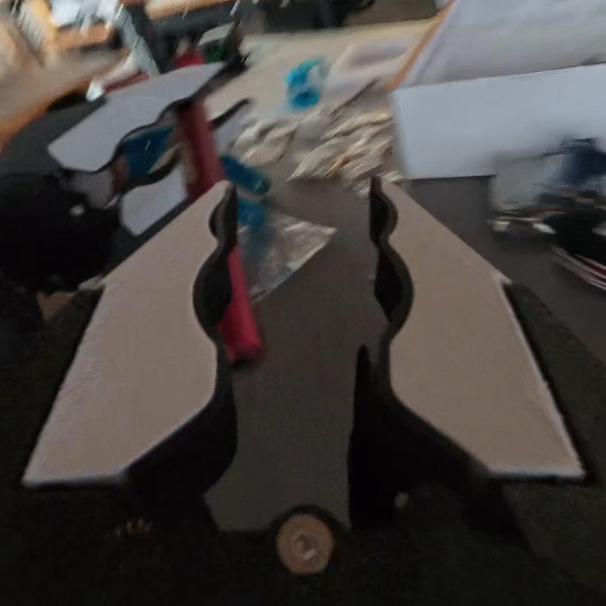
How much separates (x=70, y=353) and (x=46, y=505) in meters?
0.025

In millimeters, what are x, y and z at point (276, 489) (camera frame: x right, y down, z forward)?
(-13, 92, 268)

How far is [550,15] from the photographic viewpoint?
0.415 meters

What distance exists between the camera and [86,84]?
134.6cm

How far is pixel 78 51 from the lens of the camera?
3.258m

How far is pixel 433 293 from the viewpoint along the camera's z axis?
0.091 m

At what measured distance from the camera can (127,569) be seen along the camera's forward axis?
54 mm

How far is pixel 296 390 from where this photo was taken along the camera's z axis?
0.307 metres

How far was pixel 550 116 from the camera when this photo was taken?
0.331m

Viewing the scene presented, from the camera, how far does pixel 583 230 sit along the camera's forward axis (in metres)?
0.267

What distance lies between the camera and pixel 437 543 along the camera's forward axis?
0.055m

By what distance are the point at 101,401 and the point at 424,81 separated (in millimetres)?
431

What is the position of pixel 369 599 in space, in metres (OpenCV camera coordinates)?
(0.007, 0.028, 0.052)

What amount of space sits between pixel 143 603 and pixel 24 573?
1.6 centimetres

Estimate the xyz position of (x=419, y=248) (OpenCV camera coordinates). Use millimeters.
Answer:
(25, -13, 102)
